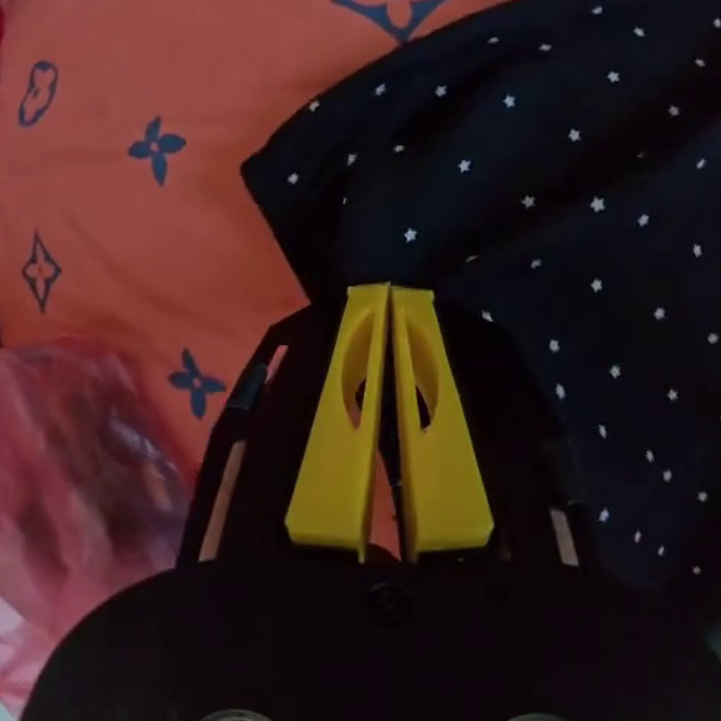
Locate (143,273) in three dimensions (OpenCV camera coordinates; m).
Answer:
(-0.140, -0.051, 0.239)

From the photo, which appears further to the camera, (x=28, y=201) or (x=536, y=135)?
(x=28, y=201)

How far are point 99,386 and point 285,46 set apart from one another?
0.754 ft

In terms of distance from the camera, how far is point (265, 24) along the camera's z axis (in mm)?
176

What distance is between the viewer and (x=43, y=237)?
0.873ft

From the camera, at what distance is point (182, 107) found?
0.201m

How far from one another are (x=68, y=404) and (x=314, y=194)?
189 mm

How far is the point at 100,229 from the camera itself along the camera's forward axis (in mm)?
242

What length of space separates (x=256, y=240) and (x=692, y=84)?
0.797 feet

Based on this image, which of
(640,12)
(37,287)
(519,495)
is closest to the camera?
(519,495)

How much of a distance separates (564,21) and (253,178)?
171 mm

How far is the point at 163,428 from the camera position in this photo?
26.0cm

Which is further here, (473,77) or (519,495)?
(473,77)

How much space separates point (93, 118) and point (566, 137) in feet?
0.994

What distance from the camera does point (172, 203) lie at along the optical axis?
8.64 inches

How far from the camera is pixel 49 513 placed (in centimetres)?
17.7

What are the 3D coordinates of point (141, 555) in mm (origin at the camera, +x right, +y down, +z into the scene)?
(-125, 117, 211)

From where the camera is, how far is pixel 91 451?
0.682 ft

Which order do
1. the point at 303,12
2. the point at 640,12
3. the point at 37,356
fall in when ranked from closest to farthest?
1. the point at 640,12
2. the point at 303,12
3. the point at 37,356

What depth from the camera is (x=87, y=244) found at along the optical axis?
250 mm

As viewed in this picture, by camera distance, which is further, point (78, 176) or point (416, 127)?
point (78, 176)

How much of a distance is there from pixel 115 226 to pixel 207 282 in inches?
3.39

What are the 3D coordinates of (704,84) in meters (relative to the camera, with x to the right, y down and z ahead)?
(0.169, -0.125, 0.125)
